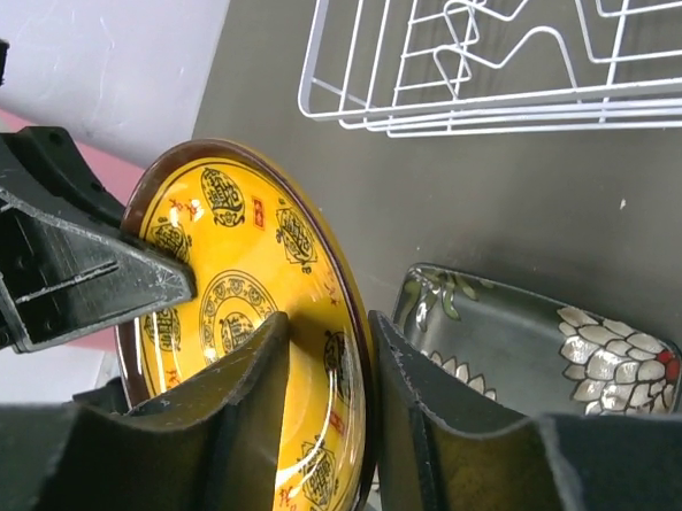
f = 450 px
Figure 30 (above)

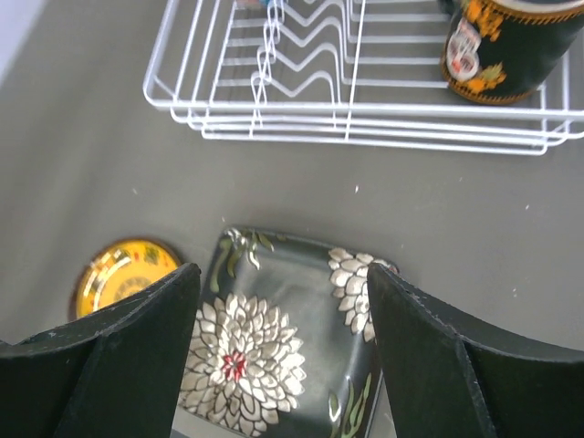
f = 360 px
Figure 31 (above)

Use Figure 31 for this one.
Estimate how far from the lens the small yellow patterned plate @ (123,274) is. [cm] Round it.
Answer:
Approx. 42 cm.
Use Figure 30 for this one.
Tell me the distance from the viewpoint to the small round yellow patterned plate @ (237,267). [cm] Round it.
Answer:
Approx. 17 cm.
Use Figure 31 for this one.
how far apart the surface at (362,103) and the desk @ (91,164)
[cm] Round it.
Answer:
Approx. 36 cm.
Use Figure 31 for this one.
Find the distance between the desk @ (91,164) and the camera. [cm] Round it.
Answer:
Approx. 48 cm.
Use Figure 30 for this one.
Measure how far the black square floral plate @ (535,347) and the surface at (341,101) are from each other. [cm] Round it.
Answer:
Approx. 27 cm.
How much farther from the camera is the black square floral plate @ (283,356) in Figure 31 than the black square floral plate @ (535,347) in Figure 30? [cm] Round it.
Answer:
5 cm.
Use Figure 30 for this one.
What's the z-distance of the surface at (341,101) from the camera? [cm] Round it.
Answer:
Approx. 43 cm.
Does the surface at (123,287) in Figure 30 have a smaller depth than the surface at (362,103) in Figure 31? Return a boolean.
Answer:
True
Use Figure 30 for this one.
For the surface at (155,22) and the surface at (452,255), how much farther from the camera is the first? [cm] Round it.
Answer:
Approx. 30 cm.
